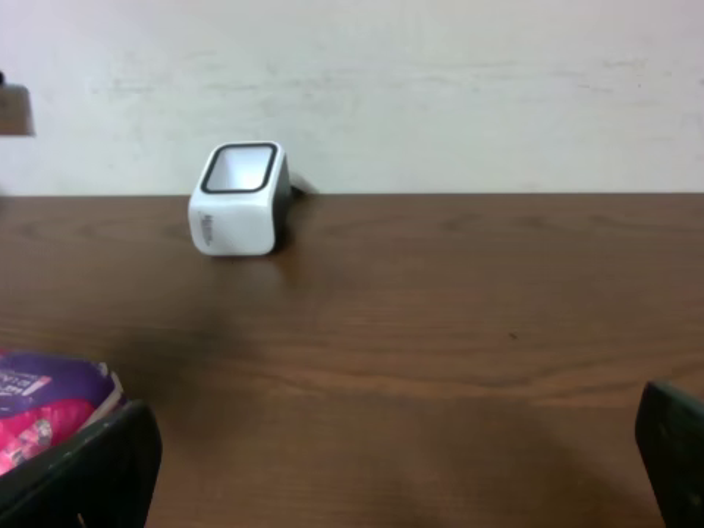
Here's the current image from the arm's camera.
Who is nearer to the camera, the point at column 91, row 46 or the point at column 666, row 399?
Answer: the point at column 666, row 399
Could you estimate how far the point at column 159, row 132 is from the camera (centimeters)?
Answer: 61.3 centimeters
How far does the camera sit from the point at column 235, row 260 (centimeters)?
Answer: 49.6 centimeters
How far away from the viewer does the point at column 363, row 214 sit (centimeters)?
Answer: 55.6 centimeters
